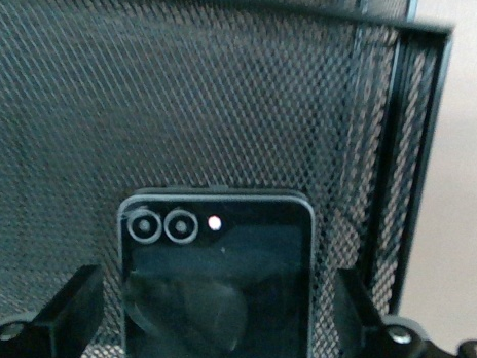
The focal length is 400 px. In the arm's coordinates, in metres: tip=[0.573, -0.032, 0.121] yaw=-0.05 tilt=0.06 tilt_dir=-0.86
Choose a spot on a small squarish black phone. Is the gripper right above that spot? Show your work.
Small squarish black phone: at (216, 286)
Spot straight below the gripper: (222, 278)
Error right in the picture ≈ -0.001 m
Error up in the picture ≈ 0.007 m (as if seen from straight overhead; perspective puts the point's pixel below the landing spot)
Picture right, in the arm's axes = (cos(yaw), sin(yaw)) = (cos(-0.05), sin(-0.05)) = (0.999, -0.050)
Picture up, in the arm's axes = (-sin(yaw), cos(yaw)) = (0.050, 0.999)
Move = error right · picture right + error up · picture up = -0.001 · (0.999, -0.050) + 0.007 · (0.050, 0.999) = (-0.001, 0.007) m
Goal = tip + move = (0.573, -0.032) + (-0.001, 0.007) = (0.572, -0.025) m
Distance to move = √((-0.001)² + 0.007²) = 0.007 m
Lined up (within 0.02 m)? 0.007 < 0.02, so yes
